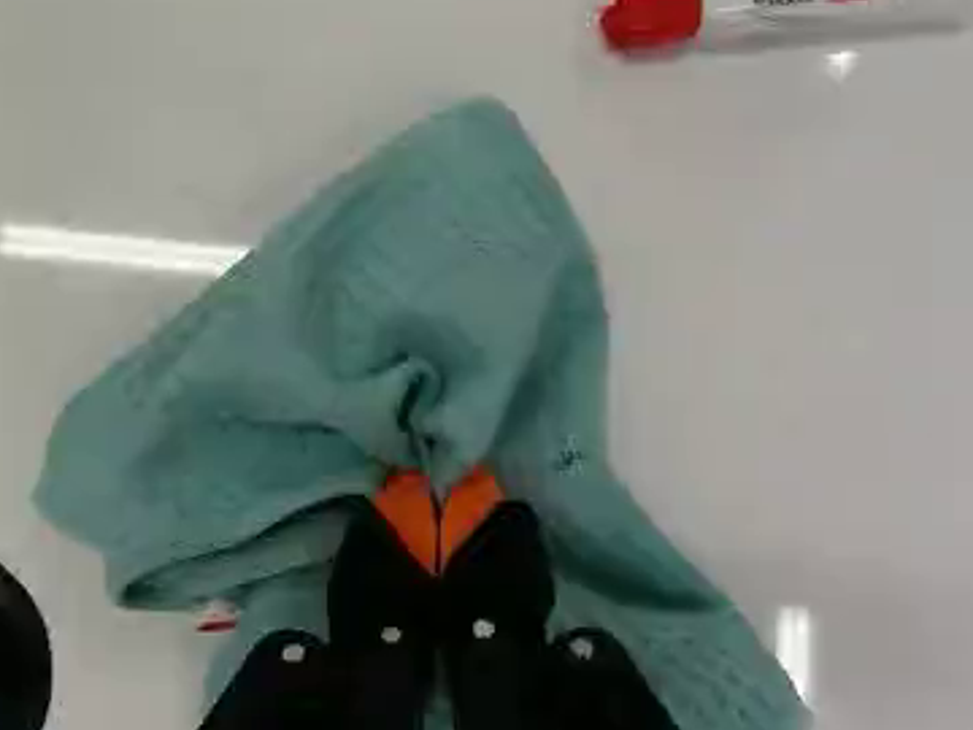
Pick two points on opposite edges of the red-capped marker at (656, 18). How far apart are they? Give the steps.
Real size ≈ 3.1 cm
Edge pixels: (601, 18), (701, 18)
Apparent size = 701 - 601 = 100 px
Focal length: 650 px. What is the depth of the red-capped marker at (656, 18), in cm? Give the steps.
Distance = focal length * real size / apparent size = 650 * 3.1 / 100 = 20.1 cm
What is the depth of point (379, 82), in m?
0.22
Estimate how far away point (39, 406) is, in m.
0.22
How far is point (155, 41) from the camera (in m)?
0.22
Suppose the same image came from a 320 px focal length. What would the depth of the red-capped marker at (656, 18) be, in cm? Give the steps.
Distance = focal length * real size / apparent size = 320 * 3.1 / 100 = 9.9 cm
